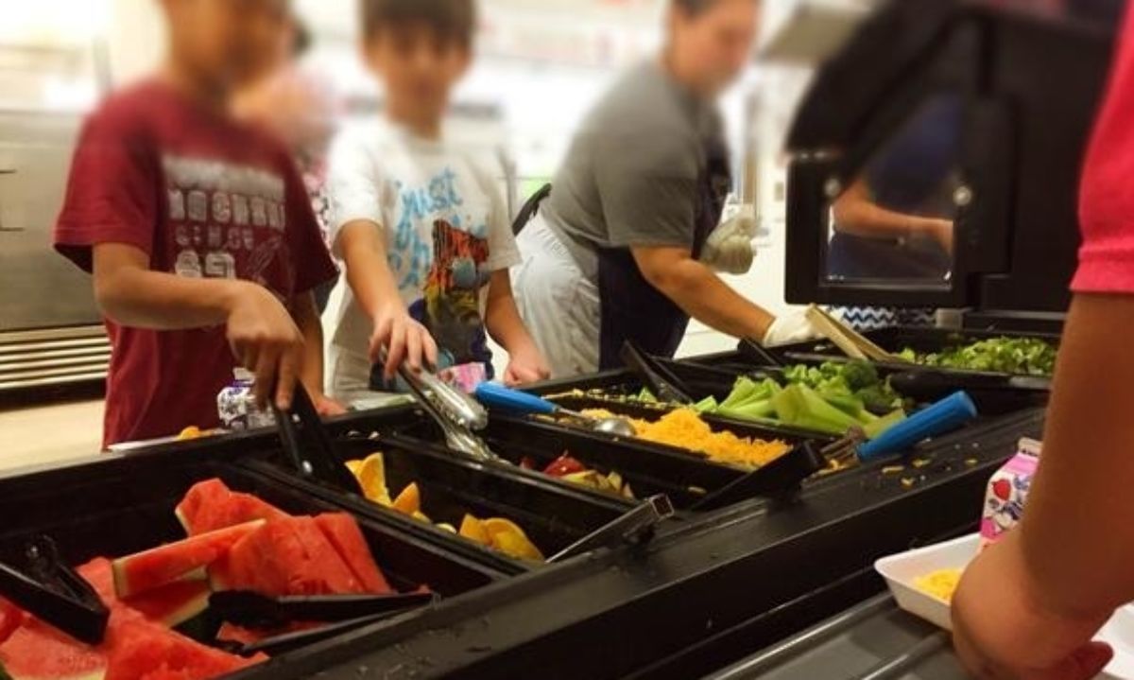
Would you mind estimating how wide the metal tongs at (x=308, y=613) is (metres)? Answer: Around 0.039 metres
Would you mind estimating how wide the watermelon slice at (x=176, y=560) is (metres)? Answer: Around 0.034 metres
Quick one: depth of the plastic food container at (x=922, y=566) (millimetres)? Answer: Around 1362 millimetres
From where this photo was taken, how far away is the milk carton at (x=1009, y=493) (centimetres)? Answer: Around 137.5 centimetres
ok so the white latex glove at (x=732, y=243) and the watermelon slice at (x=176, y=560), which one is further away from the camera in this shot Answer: The white latex glove
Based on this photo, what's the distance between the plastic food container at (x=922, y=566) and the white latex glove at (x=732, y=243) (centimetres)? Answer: Around 98.9 centimetres
